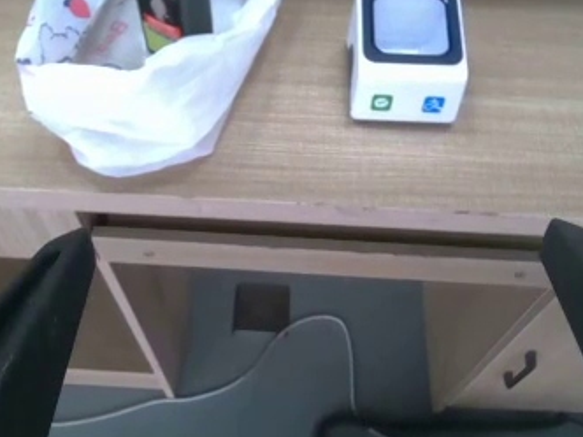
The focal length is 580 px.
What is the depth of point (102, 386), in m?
1.145
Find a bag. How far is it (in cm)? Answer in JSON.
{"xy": [134, 106], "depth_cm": 43.3}
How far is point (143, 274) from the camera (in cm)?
81.5
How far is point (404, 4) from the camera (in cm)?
50.9
